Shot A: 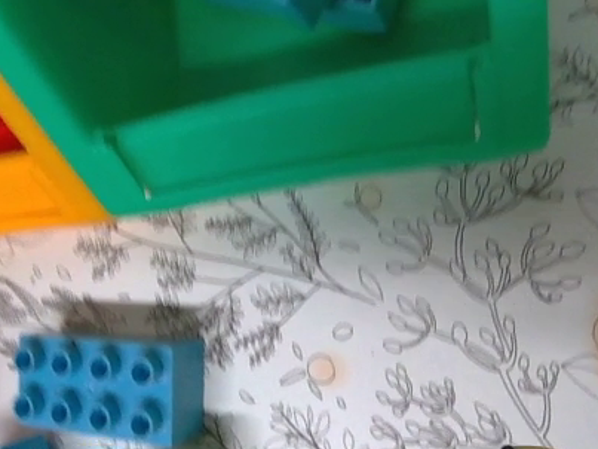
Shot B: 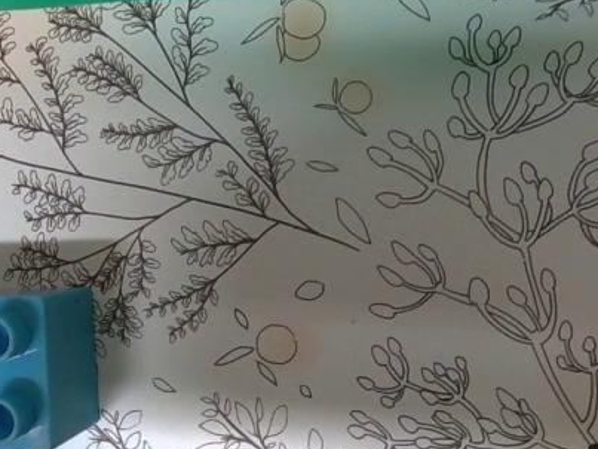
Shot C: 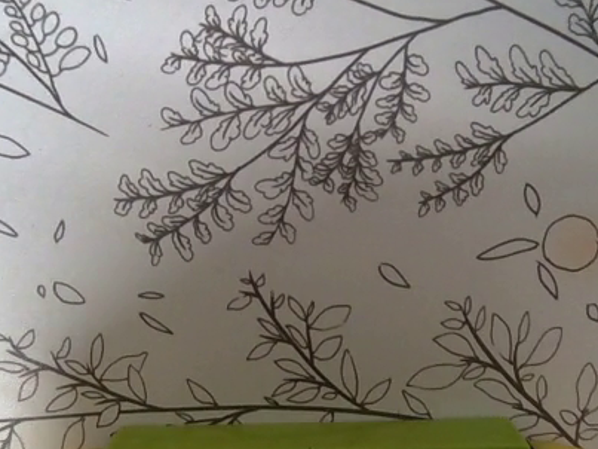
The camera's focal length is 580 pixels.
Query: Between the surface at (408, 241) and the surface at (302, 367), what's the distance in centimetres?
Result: 2.6
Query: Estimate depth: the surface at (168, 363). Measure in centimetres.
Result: 9.0
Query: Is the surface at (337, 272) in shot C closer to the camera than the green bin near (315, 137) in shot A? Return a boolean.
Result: true
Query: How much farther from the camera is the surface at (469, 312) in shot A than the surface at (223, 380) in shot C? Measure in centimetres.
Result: 7.2
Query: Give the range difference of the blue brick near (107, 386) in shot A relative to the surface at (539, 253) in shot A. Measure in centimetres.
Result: 2.7
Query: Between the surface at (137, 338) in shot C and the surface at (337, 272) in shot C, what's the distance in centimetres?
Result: 3.3
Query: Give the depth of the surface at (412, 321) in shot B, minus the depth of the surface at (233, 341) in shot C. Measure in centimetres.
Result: 3.0
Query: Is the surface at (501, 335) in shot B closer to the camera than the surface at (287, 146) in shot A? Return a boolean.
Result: true
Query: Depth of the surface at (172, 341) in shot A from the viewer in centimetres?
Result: 19.0
